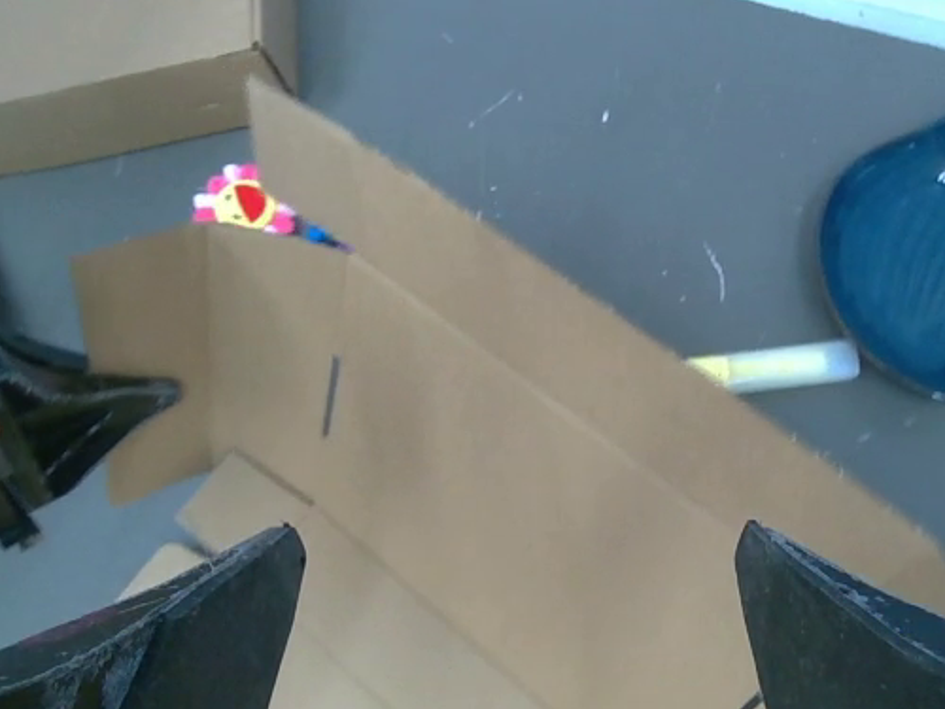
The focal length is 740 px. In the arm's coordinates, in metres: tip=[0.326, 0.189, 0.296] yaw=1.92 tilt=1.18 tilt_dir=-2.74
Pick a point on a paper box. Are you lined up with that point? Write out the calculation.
Paper box: at (518, 488)
Where the gripper would land if lowered vertically: (579, 621)
Error right in the picture ≈ -0.026 m
Error up in the picture ≈ 0.057 m
Picture right, in the arm's axes = (cos(yaw), sin(yaw)) = (cos(1.92), sin(1.92)) = (-0.342, 0.940)
Picture up, in the arm's axes = (-sin(yaw), cos(yaw)) = (-0.940, -0.342)
Move = error right × picture right + error up × picture up = -0.026 × (-0.342, 0.940) + 0.057 × (-0.940, -0.342) = (-0.045, -0.044) m
New position = tip + move = (0.326, 0.189) + (-0.045, -0.044) = (0.281, 0.145) m
Length of the move = √((-0.045)² + (-0.044)²) = 0.063 m
Lined up (within 0.02 m)? 0.063 ≥ 0.02, so no
